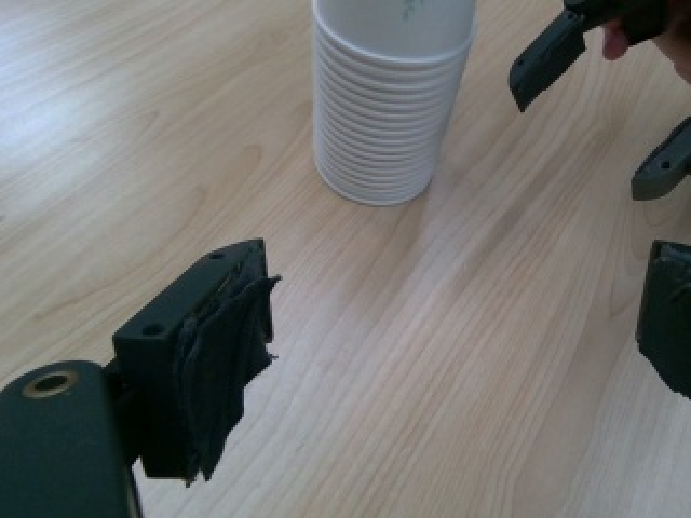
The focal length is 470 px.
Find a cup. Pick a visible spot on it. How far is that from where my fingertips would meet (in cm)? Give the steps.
Where the fingertips would meet: at (450, 285), depth ≈ 11.2 cm
Cup: at (389, 44), depth ≈ 18.3 cm
Ahead = object depth - fingertip depth = 18.3 - 11.2 = 7.1 cm
Right of the fingertips ≈ -1.7 cm
Down from the fingertips ≈ -9.0 cm
Straight-line distance = √(ahead² + right² + down²) = √(7.1² + (-1.7)² + (-9.0)²) = 11.6 cm
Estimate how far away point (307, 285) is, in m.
0.23
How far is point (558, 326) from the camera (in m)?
0.24
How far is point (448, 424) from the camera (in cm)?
20.9
